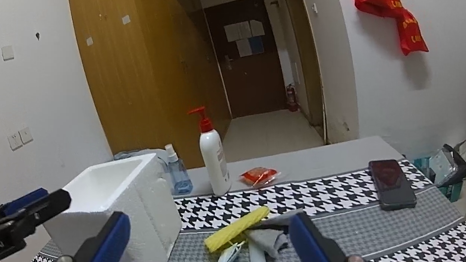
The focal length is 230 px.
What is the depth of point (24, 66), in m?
0.980
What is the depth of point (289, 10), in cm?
225.7
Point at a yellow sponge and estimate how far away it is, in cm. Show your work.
Pixel: (216, 240)
Edges: (207, 247), (267, 206)
Apparent size = sqrt((267 - 207)^2 + (247 - 206)^2) = 73 px
Actual size: about 11.6 cm
Distance = focal length * actual size / apparent size = 230 * 11.6 / 73 = 36.5 cm
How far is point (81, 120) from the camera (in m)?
1.479
